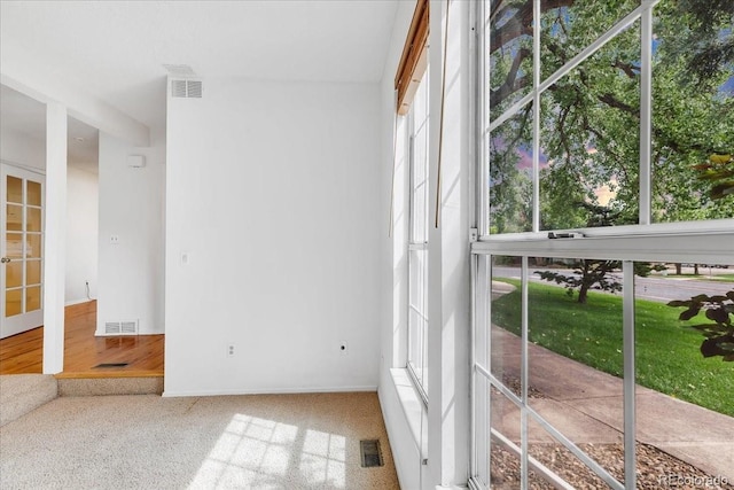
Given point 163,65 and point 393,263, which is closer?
point 393,263

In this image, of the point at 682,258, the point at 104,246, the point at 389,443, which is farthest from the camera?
the point at 104,246

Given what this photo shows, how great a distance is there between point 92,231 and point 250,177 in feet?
15.4

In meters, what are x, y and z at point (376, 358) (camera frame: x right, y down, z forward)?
(0.08, 0.98, 3.21)

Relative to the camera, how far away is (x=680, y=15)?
49 centimetres

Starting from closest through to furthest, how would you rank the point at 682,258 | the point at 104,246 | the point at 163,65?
the point at 682,258 → the point at 163,65 → the point at 104,246

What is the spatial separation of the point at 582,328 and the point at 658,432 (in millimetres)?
195

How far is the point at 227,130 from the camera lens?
313cm

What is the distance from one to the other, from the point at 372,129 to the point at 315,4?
1204 millimetres

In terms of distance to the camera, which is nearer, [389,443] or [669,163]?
[669,163]

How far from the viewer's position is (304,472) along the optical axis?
6.79 ft

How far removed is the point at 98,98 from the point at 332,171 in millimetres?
2258

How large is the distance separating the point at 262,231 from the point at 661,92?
2.96 metres

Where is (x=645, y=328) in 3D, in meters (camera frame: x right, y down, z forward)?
(0.41, 0.12, 0.54)

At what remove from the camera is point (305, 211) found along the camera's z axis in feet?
10.5

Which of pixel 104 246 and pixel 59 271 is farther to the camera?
pixel 104 246

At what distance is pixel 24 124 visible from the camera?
4.01m

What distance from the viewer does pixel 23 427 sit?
8.34 ft

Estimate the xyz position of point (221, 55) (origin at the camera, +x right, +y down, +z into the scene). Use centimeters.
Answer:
(-107, -140, 275)

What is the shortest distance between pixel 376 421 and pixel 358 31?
2637 millimetres

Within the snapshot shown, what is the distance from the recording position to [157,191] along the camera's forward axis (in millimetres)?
4336

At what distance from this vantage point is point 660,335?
0.52 m

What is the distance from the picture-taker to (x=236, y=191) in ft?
10.3
